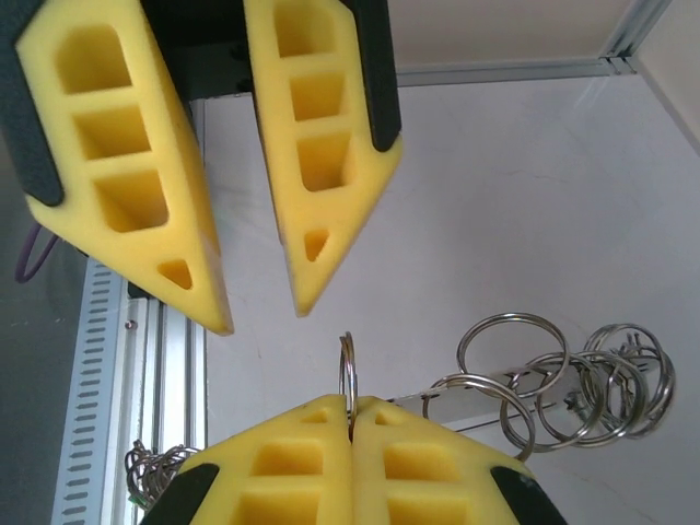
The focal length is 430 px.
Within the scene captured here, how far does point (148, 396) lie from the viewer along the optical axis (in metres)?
0.418

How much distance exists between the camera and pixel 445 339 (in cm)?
46.5

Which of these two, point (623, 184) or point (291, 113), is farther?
point (623, 184)

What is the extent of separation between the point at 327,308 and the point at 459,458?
16.15 inches

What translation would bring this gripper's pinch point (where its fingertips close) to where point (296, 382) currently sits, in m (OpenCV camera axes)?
(-0.053, 0.087, 0.339)

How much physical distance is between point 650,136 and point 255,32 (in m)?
0.748

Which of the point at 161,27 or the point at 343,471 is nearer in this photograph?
the point at 343,471

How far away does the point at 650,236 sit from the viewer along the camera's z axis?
0.549m

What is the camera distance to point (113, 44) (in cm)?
7.4

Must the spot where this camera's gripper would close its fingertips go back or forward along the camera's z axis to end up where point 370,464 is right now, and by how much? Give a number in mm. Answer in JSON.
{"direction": "back", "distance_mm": 30}

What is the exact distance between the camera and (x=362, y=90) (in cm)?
8.1

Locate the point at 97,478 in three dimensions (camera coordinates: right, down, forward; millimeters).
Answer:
(-224, 193, 381)

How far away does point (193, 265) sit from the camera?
0.255 ft

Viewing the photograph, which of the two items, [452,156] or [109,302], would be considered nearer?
[109,302]

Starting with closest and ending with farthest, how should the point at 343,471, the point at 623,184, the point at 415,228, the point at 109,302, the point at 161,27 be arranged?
the point at 343,471 → the point at 161,27 → the point at 109,302 → the point at 415,228 → the point at 623,184

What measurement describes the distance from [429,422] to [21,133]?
0.085m

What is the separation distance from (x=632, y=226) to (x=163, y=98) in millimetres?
628

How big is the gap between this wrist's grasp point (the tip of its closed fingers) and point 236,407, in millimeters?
359

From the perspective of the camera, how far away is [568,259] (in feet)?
1.719

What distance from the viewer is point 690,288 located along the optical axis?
516mm

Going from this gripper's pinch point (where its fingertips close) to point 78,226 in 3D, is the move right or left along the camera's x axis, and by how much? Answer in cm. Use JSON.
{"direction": "left", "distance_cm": 4.8}

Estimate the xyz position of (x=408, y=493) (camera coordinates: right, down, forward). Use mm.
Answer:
(8, 31, 58)

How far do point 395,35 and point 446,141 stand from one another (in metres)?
0.226

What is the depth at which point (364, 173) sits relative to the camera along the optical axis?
3.26 inches

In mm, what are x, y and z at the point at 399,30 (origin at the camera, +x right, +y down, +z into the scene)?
(83, -373, 686)

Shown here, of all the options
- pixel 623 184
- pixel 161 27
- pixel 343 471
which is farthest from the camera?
pixel 623 184

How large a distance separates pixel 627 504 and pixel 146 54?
0.513 m
